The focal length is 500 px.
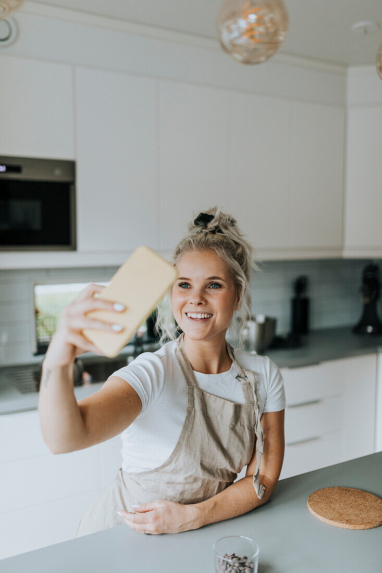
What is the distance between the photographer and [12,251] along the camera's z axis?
7.34ft

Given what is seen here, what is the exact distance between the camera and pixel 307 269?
355 cm

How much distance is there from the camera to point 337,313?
12.3 ft

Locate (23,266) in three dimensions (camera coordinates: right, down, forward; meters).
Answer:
(-0.76, -0.09, 2.28)

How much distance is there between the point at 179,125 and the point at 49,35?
2.41 feet

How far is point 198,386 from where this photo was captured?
1.34 metres

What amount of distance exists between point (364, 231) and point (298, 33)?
49.7 inches

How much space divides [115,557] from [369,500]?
0.63 metres

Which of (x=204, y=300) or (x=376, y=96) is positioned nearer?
(x=204, y=300)

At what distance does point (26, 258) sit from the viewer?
2291mm

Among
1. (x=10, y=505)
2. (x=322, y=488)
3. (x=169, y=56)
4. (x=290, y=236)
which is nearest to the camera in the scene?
(x=322, y=488)

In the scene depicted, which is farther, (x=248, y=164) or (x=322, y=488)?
(x=248, y=164)

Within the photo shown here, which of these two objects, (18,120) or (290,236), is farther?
(290,236)

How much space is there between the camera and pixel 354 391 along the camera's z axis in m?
2.98

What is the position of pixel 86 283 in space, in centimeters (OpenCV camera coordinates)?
(-57, -2, 276)

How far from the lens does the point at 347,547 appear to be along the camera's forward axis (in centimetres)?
105

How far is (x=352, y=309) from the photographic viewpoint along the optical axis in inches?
150

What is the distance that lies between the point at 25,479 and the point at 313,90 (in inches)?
103

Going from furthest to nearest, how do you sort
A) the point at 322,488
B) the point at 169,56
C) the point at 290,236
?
1. the point at 290,236
2. the point at 169,56
3. the point at 322,488

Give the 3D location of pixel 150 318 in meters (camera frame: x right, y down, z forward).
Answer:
(-0.23, 0.18, 2.81)

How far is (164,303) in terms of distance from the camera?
5.46 ft

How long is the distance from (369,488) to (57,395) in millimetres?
891

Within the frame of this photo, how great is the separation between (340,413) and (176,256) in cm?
194
